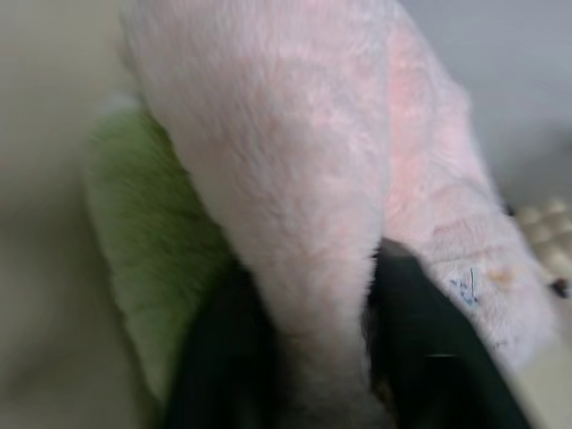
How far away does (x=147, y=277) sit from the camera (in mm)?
81

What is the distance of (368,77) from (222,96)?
39 millimetres

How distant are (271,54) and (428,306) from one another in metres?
0.053

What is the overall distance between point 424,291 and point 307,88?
4.2cm

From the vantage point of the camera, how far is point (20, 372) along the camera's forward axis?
83 millimetres

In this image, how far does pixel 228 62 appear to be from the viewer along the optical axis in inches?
2.56

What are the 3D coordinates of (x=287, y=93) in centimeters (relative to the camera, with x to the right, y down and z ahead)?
(0.0, -2.2, 6.2)

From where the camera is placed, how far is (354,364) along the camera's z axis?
2.46 inches

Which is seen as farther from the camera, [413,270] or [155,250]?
[155,250]

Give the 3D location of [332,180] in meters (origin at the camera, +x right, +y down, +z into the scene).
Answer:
(0.008, -0.006, 0.060)

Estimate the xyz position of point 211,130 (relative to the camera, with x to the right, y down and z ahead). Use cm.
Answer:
(-1.4, -1.6, 6.6)

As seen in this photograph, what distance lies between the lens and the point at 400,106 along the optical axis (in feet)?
0.343

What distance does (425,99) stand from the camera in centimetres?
11.1

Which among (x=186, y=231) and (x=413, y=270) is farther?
(x=186, y=231)

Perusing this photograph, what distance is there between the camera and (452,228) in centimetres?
11.5

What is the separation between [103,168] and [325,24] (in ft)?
0.221

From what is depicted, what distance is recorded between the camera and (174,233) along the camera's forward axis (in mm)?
84

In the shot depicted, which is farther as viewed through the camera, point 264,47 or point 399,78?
point 399,78

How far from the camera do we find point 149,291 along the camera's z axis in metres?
0.080

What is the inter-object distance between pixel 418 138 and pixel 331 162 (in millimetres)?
60
